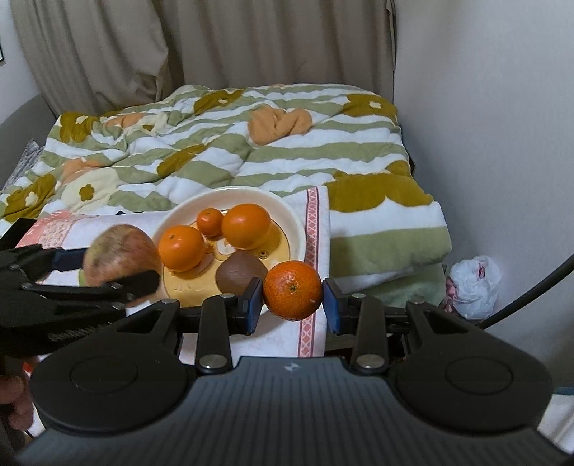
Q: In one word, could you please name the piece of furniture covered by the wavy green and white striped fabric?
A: Bed
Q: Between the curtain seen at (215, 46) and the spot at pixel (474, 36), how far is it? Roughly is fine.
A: Approximately 1.19 m.
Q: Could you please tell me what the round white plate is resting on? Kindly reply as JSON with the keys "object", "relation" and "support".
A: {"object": "round white plate", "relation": "on", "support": "white cloth with a red-patterned border"}
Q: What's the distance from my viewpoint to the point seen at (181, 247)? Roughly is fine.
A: The depth is 0.28 m.
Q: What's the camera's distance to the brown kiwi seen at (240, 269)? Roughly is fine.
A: Estimated at 0.26 m.
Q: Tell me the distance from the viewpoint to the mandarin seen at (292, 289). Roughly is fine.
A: 0.13 m from the camera.
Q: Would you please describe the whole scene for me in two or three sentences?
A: Black robotic grippers are in the foreground, in front of a white plate holding round orange, brown and yellowish items. Behind the plate is a bed with a green, white and mustard striped cover, with grey curtains beyond it. A plain pale wall is on the right.
